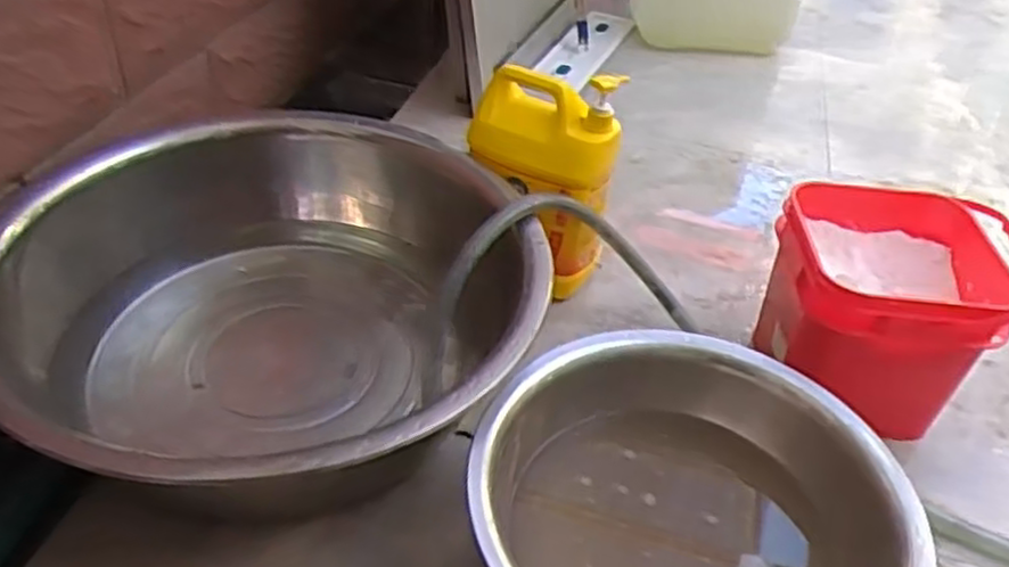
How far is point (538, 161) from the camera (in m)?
1.029
